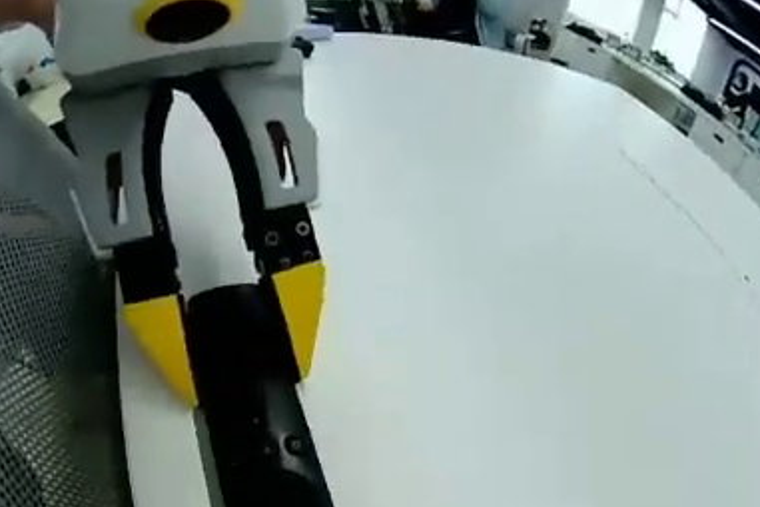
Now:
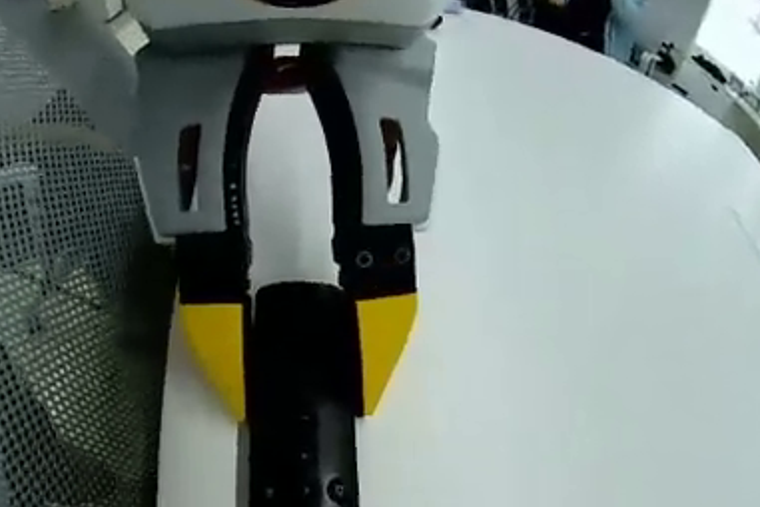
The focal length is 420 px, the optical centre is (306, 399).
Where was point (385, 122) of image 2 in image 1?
[270, 124]
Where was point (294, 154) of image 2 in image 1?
[202, 187]
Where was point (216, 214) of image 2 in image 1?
[143, 222]
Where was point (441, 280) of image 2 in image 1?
[353, 268]
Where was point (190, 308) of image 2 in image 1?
[132, 306]
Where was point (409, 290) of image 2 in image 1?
[315, 258]
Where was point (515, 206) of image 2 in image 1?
[408, 190]
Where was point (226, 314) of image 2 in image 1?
[164, 306]
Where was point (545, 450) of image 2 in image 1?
[483, 382]
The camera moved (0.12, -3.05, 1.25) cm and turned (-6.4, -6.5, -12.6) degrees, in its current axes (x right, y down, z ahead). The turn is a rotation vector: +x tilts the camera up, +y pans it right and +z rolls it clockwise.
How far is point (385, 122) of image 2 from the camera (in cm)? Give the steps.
Match in image 1: (270, 124)
Lens distortion: too large to triangulate
Estimated depth ≈ 10.5 cm
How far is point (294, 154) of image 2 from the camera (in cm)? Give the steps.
Match in image 1: (202, 187)
Lens distortion: too large to triangulate
Estimated depth ≈ 23.7 cm
